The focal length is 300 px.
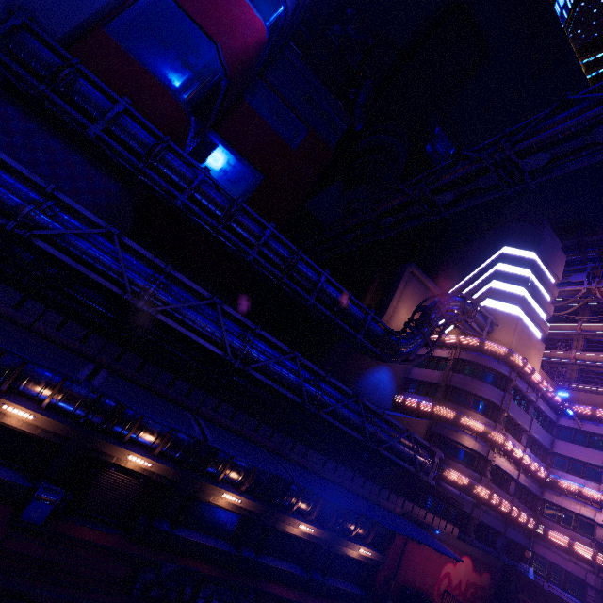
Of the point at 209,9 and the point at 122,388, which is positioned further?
the point at 209,9

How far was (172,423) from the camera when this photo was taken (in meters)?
10.4

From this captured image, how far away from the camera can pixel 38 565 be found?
30.2 ft

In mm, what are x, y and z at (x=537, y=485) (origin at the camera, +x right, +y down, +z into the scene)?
(23570, 18395, 30109)

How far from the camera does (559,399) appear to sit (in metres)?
31.7

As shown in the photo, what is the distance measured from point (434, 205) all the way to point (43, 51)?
22.8 meters

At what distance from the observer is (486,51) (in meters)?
48.8

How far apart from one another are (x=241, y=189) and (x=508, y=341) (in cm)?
3071

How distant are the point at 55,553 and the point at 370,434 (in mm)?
14937

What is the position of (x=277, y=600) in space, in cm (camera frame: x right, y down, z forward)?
(-106, 1318, 1328)

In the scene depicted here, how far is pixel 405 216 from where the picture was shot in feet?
75.7

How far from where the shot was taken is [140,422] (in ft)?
45.4

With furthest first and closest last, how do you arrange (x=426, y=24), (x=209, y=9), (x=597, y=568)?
(x=426, y=24)
(x=597, y=568)
(x=209, y=9)

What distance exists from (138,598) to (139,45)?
90.9 ft

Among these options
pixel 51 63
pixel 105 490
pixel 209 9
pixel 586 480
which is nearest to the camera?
pixel 105 490

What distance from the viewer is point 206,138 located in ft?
92.4

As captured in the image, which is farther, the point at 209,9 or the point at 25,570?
the point at 209,9

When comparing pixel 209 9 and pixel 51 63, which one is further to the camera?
pixel 209 9

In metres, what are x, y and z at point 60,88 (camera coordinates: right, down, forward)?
(-12.01, -10.64, 15.04)

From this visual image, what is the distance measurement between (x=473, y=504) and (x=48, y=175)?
37.2 m

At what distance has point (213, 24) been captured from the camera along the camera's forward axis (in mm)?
20797

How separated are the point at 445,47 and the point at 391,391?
178ft

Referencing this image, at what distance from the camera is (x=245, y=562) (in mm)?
15414
